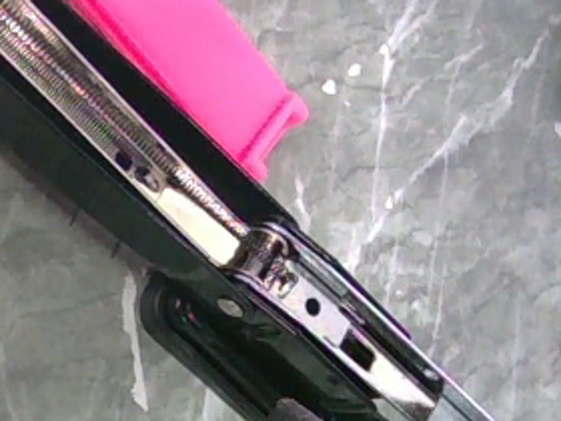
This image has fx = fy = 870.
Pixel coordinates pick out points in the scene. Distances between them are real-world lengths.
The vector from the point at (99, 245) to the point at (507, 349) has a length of 135 millimetres.
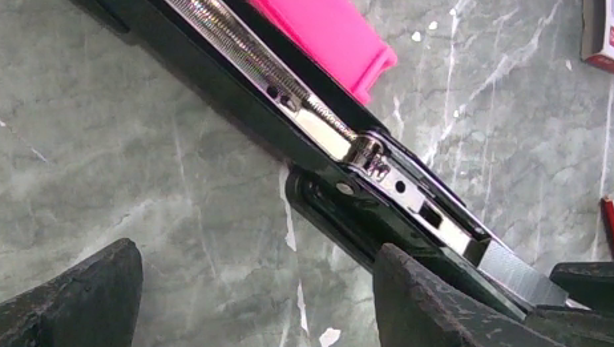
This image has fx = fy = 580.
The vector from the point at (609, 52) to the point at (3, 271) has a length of 271 millimetres.
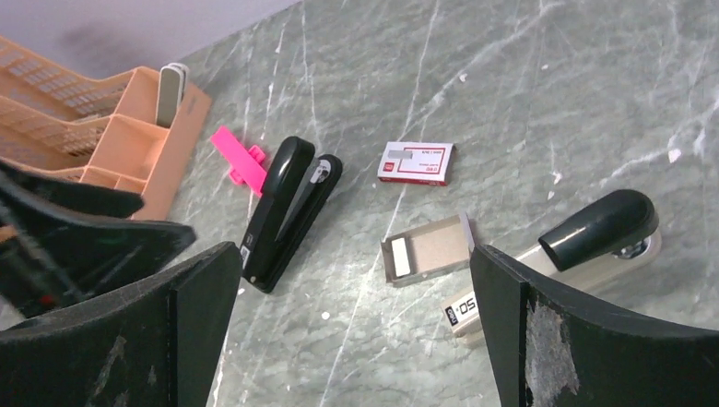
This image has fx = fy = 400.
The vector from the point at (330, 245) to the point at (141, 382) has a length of 303 millimetres.
